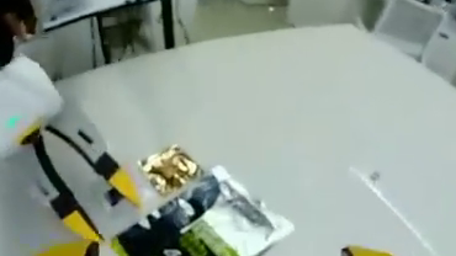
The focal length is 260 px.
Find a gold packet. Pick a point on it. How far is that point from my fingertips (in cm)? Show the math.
Where the fingertips would meet: pixel (234, 234), depth ≈ 12.8 cm
Gold packet: pixel (170, 168), depth ≈ 32.1 cm
Ahead = object depth - fingertip depth = 32.1 - 12.8 = 19.3 cm
Right of the fingertips ≈ -6.4 cm
Down from the fingertips ≈ -0.5 cm
Straight-line distance = √(ahead² + right² + down²) = √(19.3² + (-6.4)² + (-0.5)²) = 20.3 cm
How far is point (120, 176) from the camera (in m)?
0.246
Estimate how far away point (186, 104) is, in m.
0.423
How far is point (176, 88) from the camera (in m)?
0.459
